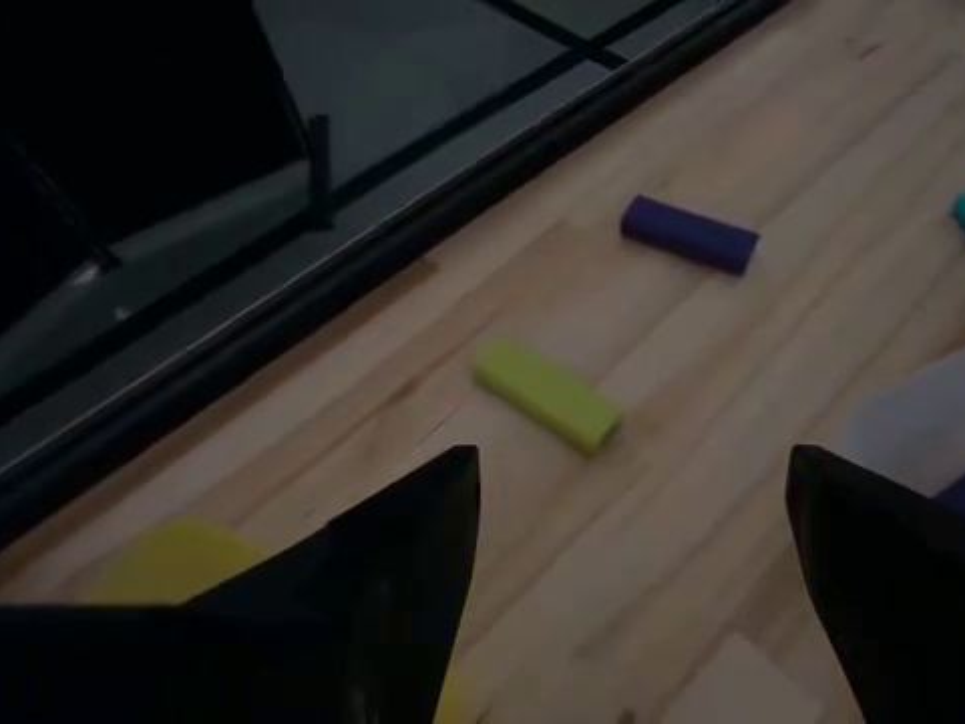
With the gripper as reference, the lime block at (549, 395) sits to the left.
Along where the gripper points, the separation between its tips and the lime block at (549, 395) is 19.3 cm.
Before approaching the purple block at (692, 234), the arm must first move 5.3 cm to the right and 0.1 cm up.
Laterally, the yellow tray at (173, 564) lies away from the gripper tips by 14.8 cm to the left.
